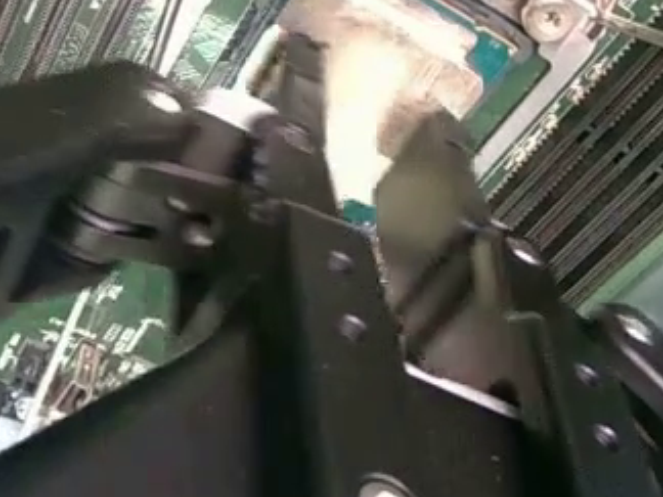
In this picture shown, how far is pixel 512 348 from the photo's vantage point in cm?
10.4

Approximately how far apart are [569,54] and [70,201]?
0.10 metres

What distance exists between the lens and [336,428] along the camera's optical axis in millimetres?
69

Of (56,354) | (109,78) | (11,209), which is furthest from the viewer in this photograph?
(56,354)

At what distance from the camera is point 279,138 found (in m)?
0.11

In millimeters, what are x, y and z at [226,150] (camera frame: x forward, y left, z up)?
(110, 14, 13)

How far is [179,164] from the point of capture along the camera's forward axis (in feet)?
0.35

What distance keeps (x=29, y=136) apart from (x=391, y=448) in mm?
51

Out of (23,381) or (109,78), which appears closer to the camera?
(109,78)

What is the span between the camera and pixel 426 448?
0.07 metres

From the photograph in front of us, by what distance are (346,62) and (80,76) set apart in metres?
0.07

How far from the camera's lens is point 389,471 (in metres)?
0.07

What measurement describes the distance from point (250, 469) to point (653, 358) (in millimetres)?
67

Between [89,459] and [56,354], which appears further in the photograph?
[56,354]

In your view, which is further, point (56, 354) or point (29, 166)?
point (56, 354)

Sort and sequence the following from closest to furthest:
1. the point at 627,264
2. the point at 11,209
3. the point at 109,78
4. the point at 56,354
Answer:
the point at 11,209, the point at 109,78, the point at 627,264, the point at 56,354

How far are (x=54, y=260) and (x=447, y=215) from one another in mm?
63

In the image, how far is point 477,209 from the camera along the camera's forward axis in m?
0.14

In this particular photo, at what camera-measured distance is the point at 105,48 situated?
15.7 cm

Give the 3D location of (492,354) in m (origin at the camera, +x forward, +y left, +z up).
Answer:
(0.108, -0.021, -0.014)

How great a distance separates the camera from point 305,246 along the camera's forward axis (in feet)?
0.29

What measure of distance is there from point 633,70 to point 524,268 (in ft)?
0.21

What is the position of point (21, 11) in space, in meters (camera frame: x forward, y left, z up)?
(0.151, 0.060, 0.046)
